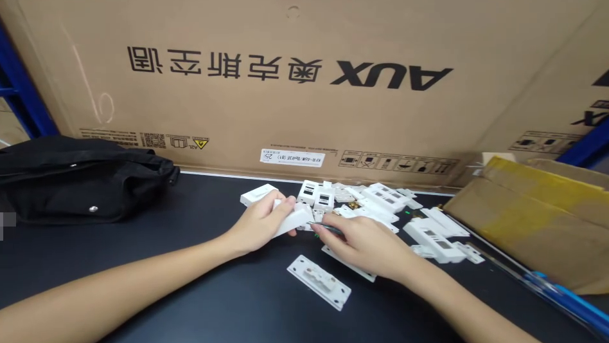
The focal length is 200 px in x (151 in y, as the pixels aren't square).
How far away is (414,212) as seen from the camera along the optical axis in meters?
0.515

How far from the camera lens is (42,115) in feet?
0.963

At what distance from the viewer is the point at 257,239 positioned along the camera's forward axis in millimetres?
278

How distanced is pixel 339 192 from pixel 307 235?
6.62 inches

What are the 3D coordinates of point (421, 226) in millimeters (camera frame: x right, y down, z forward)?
(194, 123, 444)

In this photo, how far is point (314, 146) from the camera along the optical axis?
0.468m

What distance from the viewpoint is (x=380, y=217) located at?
471 mm

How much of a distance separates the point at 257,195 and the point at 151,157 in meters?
0.210

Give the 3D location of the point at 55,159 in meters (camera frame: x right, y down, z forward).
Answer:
(-0.383, -0.019, 0.234)

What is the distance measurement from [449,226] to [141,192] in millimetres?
569

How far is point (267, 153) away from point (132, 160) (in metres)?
0.269

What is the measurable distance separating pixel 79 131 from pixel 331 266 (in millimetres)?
607

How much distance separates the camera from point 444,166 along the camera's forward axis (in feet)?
1.852

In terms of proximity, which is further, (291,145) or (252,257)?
(291,145)

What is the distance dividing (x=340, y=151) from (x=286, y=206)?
244 mm

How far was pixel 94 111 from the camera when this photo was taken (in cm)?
31.9

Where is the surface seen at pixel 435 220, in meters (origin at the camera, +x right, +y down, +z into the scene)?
(0.242, 0.121, 0.501)

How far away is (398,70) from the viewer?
1.245ft

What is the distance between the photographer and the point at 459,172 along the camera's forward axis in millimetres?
588
